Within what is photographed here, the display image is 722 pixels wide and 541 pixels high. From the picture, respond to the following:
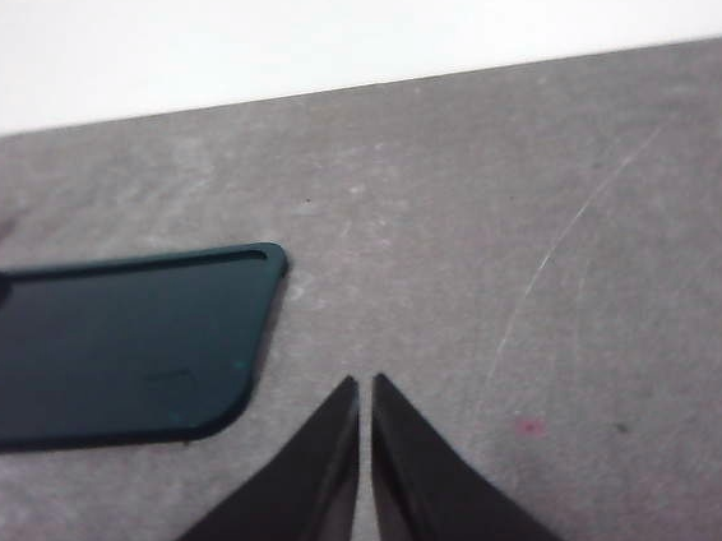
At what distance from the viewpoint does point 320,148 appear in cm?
55.3

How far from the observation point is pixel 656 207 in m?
0.38

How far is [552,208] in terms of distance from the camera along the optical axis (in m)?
0.40

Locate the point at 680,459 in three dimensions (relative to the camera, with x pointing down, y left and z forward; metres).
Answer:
(0.075, -0.126, 0.230)

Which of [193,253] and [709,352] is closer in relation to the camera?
[709,352]

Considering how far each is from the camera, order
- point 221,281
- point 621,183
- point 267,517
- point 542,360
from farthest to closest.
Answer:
point 621,183 → point 221,281 → point 542,360 → point 267,517

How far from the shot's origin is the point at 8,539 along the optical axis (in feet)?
0.82

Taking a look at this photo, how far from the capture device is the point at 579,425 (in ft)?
0.82

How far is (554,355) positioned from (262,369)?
15.1 cm

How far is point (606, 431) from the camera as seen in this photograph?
246 mm

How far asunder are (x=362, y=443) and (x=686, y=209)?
0.26 metres

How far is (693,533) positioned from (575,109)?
0.42 meters

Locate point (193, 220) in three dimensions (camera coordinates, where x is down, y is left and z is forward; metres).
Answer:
(-0.041, 0.137, 0.471)

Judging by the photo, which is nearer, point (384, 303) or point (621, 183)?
point (384, 303)

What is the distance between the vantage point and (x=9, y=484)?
0.899 ft

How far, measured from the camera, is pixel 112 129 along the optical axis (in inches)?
27.61

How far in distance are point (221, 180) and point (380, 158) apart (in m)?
0.15

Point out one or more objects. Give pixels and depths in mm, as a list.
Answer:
- flat dark tray (110, 347): 343 mm
